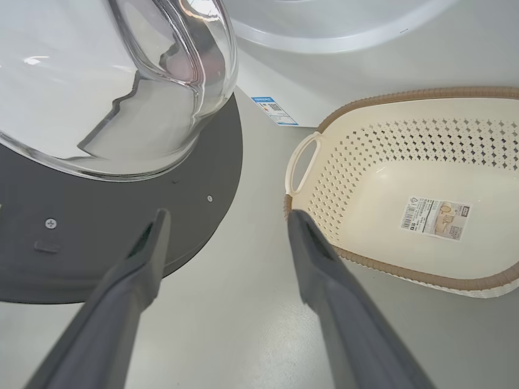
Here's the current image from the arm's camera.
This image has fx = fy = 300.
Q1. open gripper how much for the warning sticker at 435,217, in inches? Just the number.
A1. 2.0

